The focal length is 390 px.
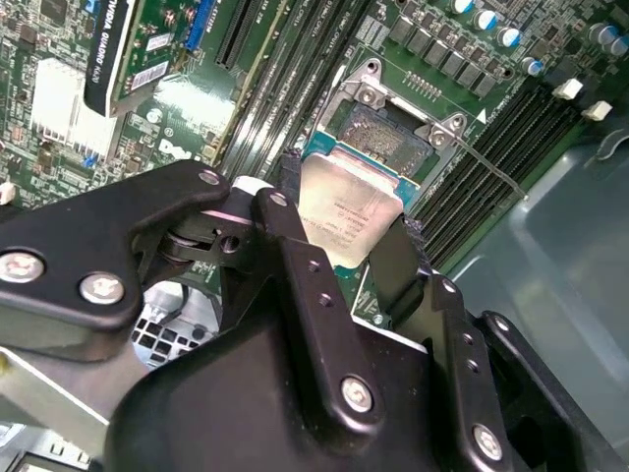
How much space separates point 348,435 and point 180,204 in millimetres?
61

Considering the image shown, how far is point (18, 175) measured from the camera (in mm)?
247

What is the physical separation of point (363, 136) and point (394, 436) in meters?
0.174

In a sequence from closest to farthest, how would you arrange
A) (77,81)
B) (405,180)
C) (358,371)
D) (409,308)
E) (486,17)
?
(358,371), (409,308), (405,180), (486,17), (77,81)

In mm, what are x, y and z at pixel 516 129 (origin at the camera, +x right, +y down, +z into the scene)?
(110, -56, 209)

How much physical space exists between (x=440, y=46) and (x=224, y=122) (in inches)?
4.73

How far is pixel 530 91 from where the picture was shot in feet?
0.650

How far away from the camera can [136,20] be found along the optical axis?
131mm

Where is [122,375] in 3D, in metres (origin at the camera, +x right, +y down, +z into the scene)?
(-0.030, 0.022, 0.061)

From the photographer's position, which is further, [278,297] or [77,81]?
[77,81]

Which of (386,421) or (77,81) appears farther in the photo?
(77,81)

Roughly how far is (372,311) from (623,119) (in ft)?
0.614

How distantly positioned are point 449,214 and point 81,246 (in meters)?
0.215

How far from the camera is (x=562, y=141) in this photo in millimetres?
213

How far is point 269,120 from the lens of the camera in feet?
0.706

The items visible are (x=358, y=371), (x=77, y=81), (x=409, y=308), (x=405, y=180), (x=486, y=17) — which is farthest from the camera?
(x=77, y=81)

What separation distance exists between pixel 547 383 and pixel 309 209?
0.092 metres

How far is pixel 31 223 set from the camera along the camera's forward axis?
0.065 m

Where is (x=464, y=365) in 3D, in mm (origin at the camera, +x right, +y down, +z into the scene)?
(32, 28, 83)

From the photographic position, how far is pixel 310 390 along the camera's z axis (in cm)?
6.2

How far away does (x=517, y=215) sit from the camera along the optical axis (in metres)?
0.235

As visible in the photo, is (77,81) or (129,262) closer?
(129,262)

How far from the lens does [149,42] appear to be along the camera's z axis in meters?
0.146
